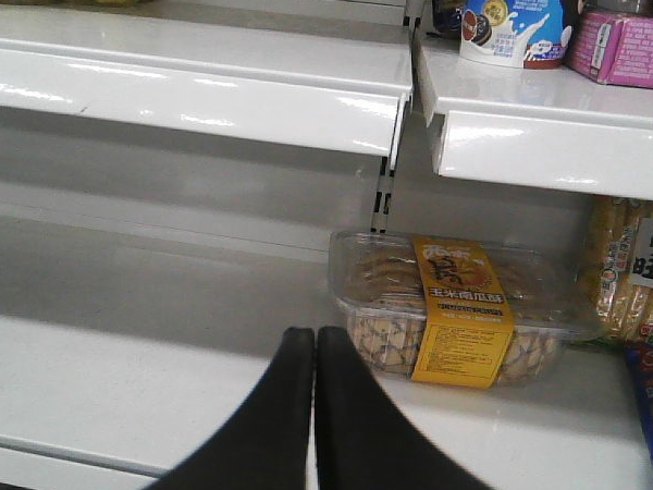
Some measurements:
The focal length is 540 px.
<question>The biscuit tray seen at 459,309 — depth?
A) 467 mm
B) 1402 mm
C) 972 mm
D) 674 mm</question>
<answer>A</answer>
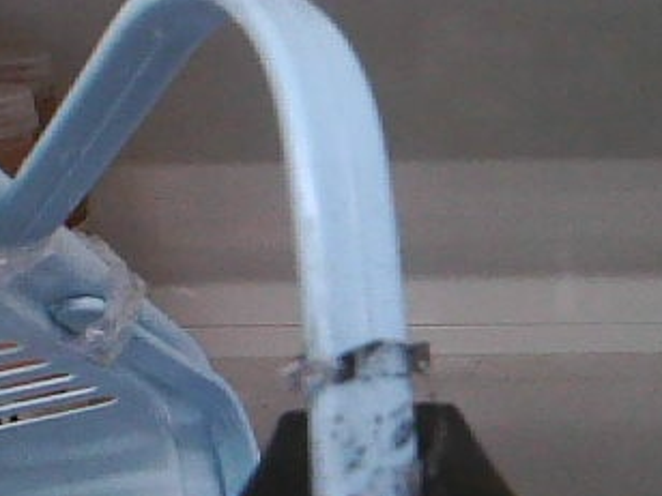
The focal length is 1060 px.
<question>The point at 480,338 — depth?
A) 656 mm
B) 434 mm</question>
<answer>A</answer>
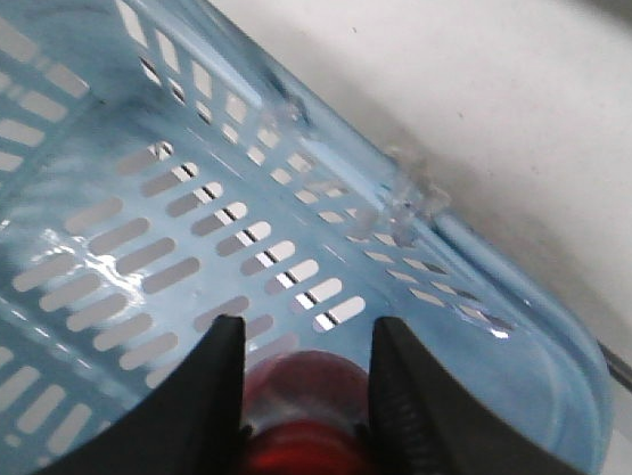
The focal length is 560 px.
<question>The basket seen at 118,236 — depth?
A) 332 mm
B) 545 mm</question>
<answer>A</answer>
